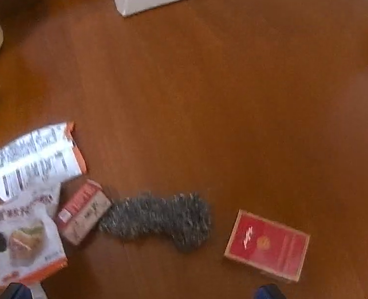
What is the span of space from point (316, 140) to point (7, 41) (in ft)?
2.10

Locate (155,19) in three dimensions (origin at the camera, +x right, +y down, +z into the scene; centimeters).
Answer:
(-4.7, -25.7, 55.7)

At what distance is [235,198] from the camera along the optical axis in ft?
1.11

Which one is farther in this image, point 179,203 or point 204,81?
point 204,81

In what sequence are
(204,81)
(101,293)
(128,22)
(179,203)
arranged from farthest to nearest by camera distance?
(128,22) > (204,81) > (179,203) > (101,293)

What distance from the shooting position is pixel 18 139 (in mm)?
402

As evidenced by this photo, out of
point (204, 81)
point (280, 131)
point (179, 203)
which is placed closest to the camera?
point (179, 203)

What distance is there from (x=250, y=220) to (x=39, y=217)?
0.22 meters

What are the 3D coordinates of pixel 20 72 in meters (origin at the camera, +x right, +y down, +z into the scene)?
(-0.296, -0.157, 0.497)

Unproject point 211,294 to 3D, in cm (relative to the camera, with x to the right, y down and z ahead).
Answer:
(3.0, 14.2, 27.7)

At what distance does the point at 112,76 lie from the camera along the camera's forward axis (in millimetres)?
463

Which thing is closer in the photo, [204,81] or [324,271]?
[324,271]

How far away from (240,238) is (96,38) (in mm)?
443

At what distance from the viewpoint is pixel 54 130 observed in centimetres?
39.1

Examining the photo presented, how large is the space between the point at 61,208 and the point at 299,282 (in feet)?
0.93

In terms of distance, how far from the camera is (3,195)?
343 millimetres

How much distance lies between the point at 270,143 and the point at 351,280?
0.20 meters

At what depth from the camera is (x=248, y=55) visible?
483 mm

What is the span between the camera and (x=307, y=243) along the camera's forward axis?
28.6 centimetres

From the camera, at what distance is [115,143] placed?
1.269ft

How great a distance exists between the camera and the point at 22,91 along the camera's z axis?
1.522 ft

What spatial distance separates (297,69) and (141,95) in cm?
25.7

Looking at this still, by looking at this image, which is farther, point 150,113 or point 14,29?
point 14,29
